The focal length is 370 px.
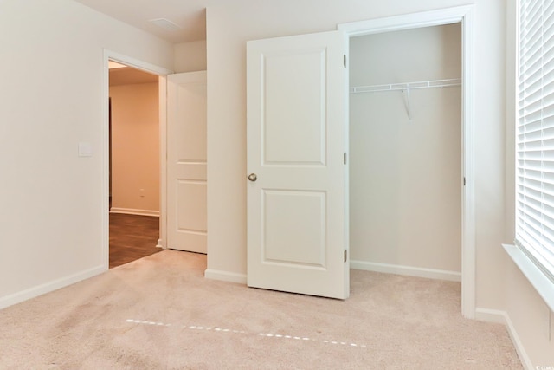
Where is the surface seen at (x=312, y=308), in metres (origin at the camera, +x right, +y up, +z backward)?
(0.26, -0.88, -2.60)

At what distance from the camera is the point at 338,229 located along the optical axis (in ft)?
9.07

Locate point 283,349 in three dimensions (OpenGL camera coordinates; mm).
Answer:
(36, -912, -2029)

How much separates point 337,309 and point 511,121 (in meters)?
1.65

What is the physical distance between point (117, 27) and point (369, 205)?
2.98 meters

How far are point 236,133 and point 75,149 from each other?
1408mm

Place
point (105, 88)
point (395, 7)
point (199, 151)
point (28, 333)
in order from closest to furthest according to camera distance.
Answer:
1. point (28, 333)
2. point (395, 7)
3. point (105, 88)
4. point (199, 151)

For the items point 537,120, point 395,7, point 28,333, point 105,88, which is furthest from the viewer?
point 105,88

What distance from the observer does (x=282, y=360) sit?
6.31ft

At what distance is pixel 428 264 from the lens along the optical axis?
3307 mm

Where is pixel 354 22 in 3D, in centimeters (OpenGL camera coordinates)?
(57, 120, -271)

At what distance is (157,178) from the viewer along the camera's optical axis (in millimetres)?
6723

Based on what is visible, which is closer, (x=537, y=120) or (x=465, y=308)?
(x=537, y=120)

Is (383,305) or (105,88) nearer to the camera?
(383,305)

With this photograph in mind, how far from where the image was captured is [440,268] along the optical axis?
3.26 m

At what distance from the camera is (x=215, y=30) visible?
10.5ft

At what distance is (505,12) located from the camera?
2.31 meters

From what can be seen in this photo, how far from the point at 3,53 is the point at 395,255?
3.55 metres

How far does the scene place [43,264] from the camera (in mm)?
2906

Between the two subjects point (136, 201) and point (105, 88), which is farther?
point (136, 201)

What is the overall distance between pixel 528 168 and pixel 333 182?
1236 mm

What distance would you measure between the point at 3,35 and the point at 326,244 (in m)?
2.79

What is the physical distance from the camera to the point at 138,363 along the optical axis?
189 cm
